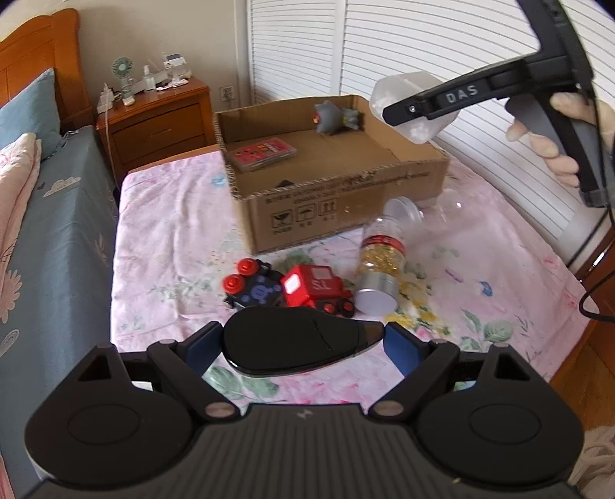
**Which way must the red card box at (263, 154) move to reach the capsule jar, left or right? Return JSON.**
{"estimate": "right"}

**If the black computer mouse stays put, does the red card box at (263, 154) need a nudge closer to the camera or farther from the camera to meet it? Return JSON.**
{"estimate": "closer"}

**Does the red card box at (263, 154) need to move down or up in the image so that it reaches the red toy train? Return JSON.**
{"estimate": "down"}

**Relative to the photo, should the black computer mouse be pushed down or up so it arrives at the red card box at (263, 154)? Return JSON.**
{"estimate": "up"}

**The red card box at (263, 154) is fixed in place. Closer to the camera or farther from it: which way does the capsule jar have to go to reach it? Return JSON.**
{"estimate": "farther"}

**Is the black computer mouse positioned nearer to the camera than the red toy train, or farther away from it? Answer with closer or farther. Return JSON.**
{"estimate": "closer"}

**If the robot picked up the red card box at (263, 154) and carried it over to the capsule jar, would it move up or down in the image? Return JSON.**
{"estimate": "down"}

